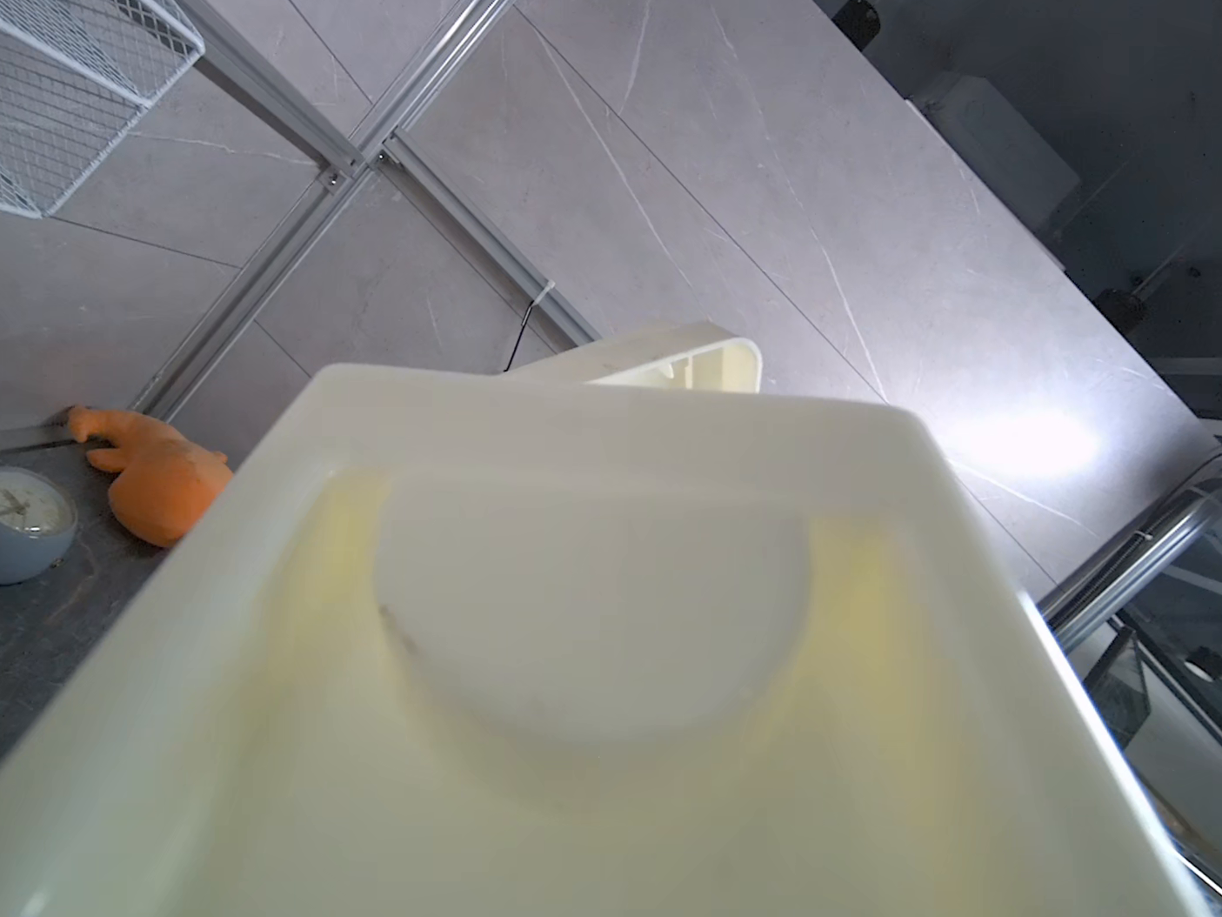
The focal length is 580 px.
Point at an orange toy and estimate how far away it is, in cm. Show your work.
Position in the image: (176, 476)
Endpoints: (113, 512), (162, 422)
Span in pixels = sqrt((162 - 113)^2 + (512 - 422)^2) = 102 px
True span: about 11.0 cm
Distance from the camera = focal length * true span / span in pixels = 580 * 11.0 / 102 = 62.5 cm
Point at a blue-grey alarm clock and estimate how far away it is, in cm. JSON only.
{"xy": [2, 519], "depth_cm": 44.9}
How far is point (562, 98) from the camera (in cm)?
72.8
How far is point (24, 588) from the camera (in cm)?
47.9
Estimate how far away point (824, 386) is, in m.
0.726
